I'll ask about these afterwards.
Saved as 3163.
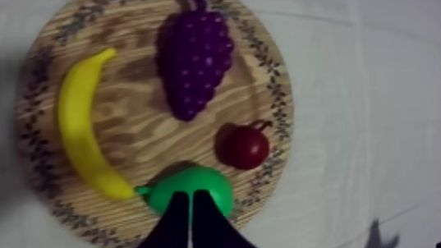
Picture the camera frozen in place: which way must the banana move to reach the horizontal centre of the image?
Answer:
right
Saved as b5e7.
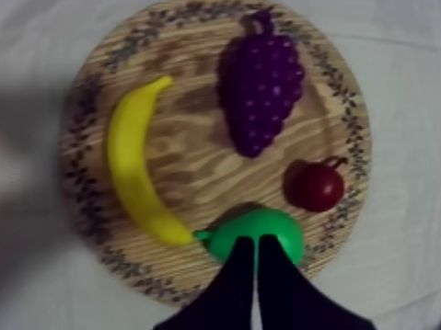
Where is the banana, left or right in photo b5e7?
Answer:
left
